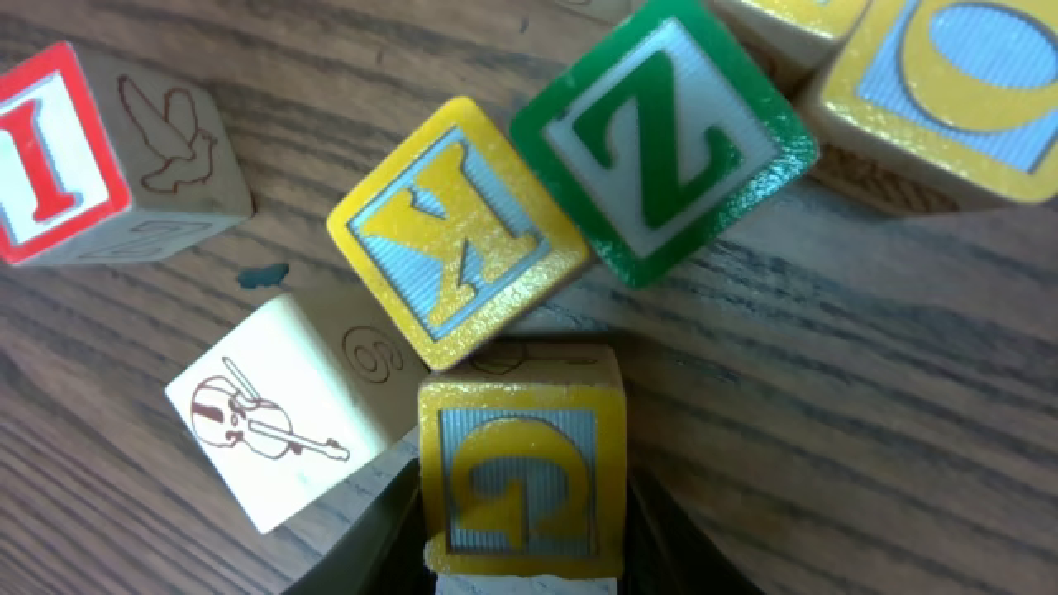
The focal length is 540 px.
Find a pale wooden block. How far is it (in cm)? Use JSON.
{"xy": [291, 399], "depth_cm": 8.6}
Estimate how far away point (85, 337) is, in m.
0.130
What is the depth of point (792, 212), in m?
0.096
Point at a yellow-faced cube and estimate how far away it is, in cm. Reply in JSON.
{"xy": [523, 410], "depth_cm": 7.6}
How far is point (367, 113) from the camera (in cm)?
11.0
